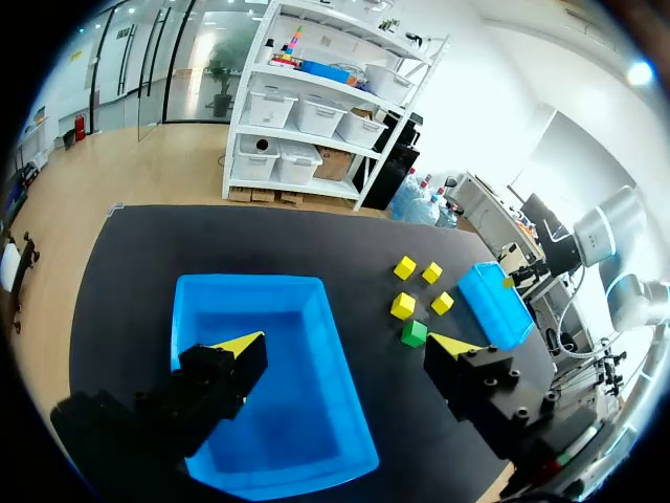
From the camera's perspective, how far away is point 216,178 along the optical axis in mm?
1475

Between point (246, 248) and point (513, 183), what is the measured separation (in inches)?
158.62

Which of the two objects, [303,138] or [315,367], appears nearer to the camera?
[315,367]

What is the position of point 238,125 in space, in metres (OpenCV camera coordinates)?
(-0.644, -0.787, 1.043)

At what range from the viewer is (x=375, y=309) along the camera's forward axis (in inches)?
13.94

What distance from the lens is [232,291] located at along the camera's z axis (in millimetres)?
224

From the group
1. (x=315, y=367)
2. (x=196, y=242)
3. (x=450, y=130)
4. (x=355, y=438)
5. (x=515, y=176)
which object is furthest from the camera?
(x=515, y=176)

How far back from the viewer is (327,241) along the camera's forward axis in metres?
0.417

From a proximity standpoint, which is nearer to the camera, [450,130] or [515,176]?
[450,130]

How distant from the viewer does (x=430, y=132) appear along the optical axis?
204.1cm

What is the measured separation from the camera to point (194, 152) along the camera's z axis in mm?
1589

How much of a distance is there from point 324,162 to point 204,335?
162.8cm

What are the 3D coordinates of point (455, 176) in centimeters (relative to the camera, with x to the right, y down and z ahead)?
(151.3, -108.6, 260.5)

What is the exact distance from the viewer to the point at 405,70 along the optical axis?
1311 millimetres

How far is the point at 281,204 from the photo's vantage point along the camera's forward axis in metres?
1.568

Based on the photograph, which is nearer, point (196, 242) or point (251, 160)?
point (196, 242)

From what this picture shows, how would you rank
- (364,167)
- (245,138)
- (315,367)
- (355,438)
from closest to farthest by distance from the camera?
1. (355,438)
2. (315,367)
3. (245,138)
4. (364,167)

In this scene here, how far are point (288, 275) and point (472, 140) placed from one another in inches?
115.88

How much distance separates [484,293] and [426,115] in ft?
7.203

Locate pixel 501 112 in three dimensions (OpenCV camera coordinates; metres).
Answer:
(2.069, -1.892, 1.882)

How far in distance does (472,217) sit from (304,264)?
11.168ft

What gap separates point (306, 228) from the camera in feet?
1.371

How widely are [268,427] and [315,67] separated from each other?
1485mm
